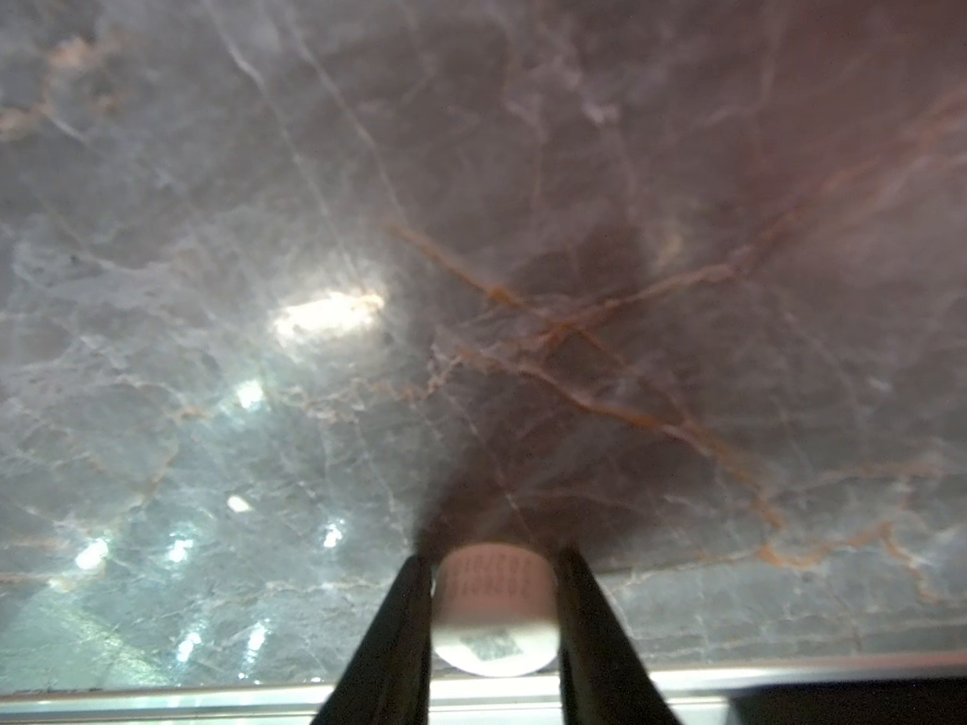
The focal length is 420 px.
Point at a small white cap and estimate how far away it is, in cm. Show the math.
Location: (493, 598)
Endpoints: (495, 543), (495, 676)
Size in pixels = 676 - 543 = 133 px
True size ≈ 2.8 cm
Distance = focal length · true size / size in pixels = 420 · 2.8 / 133 = 8.8 cm
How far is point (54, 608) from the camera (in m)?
0.118
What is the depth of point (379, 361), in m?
0.071
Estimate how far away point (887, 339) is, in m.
0.065
